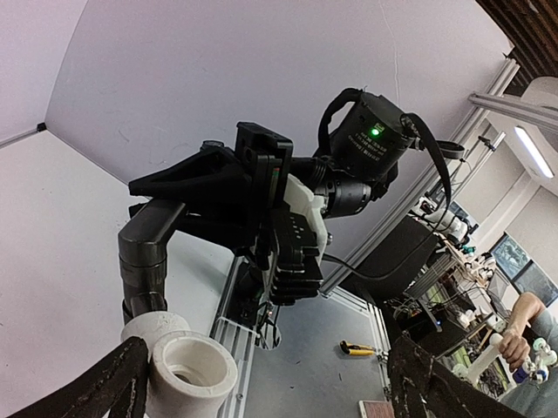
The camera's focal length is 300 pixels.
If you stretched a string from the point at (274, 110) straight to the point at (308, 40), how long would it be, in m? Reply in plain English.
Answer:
Best guess: 0.189 metres.
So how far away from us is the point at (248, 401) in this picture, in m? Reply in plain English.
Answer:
Somewhere near 0.468 metres.
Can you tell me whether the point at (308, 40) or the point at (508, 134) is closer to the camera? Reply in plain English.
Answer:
The nearer one is the point at (308, 40).
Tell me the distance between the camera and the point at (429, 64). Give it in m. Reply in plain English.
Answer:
I'd estimate 0.605 metres.
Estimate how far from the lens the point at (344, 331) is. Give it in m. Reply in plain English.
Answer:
About 0.809 metres.
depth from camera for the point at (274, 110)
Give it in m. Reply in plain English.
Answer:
Estimated at 0.694 metres.
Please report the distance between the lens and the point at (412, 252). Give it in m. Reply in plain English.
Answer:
1.510 metres.
